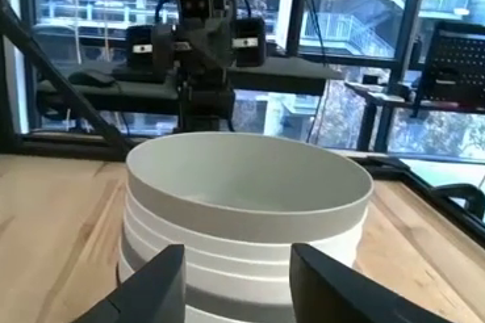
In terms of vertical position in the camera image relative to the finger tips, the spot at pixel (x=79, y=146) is further up.
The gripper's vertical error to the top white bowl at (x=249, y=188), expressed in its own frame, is 0.06 metres down.
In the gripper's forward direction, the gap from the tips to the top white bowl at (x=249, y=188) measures 0.23 metres.
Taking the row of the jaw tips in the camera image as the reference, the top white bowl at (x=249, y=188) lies above it.
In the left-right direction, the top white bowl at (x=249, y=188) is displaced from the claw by 0.03 metres right.
